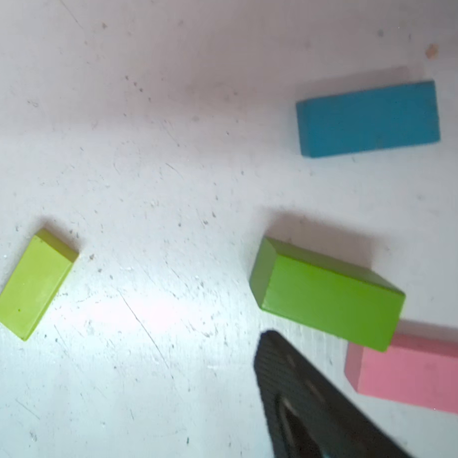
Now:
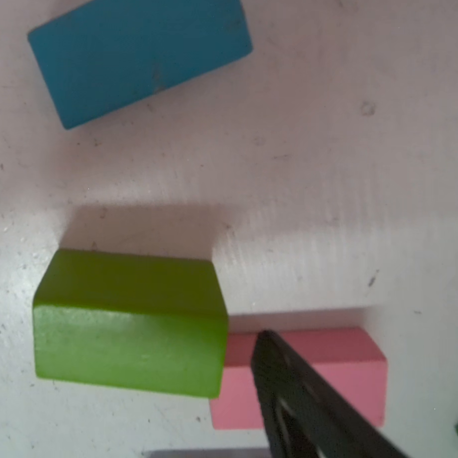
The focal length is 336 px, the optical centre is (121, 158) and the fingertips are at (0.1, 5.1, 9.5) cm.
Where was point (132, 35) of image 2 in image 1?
[368, 116]
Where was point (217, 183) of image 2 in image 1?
[386, 218]
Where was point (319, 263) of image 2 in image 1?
[447, 291]
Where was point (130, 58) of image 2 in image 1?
[363, 128]
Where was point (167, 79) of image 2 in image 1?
[383, 144]
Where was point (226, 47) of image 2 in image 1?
[424, 135]
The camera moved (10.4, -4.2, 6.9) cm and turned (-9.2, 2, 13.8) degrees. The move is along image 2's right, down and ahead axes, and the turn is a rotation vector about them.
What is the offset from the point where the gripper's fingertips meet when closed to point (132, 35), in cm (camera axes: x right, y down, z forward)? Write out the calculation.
Match in image 1: (368, 116)
Lens distortion: small
Without the rotation = (368, 116) rotated by (9.2, -2, -13.8) degrees = (338, 3)
Parallax in x = 338 - 132 = 206 px
Pixels from centre = 338 - 121 = 217 px
Depth = (focal length * move right - pixels from centre * move ahead) / parallax = (336 * 10.4 - 217 * 6.9) / 206 = (3494.4 - 1497.3) / 206 = 1997.1 / 206 = 9.7 cm
Right of the camera ~ 0.3 cm
Down from the camera ~ -3.3 cm
Offset = (right, down, depth) - fingertips = (0.3, -3.3, 9.7) - (0.1, 5.1, 9.5) = (0.2, -8.4, 0.2) cm
Between the fingers? no
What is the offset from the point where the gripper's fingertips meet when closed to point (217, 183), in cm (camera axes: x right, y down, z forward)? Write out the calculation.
Match in image 1: (386, 218)
Lens distortion: small
Without the rotation = (386, 218) rotated by (9.2, -2, -13.8) degrees = (367, 102)
Parallax in x = 367 - 217 = 150 px
Pixels from centre = 367 - 121 = 246 px
Depth = (focal length * move right - pixels from centre * move ahead) / parallax = (336 * 10.4 - 246 * 6.9) / 150 = (3494.4 - 1697.4) / 150 = 1797 / 150 = 12.0 cm
Right of the camera = (x - centre x) * depth / focal length = (217 - 121) * 12.0 / 336 = 3.4 cm
Down from the camera = (y - centre y) * depth / focal length = (183 - 158) * 12.0 / 336 = 0.9 cm
Offset = (right, down, depth) - fingertips = (3.4, 0.9, 12.0) - (0.1, 5.1, 9.5) = (3.3, -4.2, 2.5) cm
Between the fingers? no
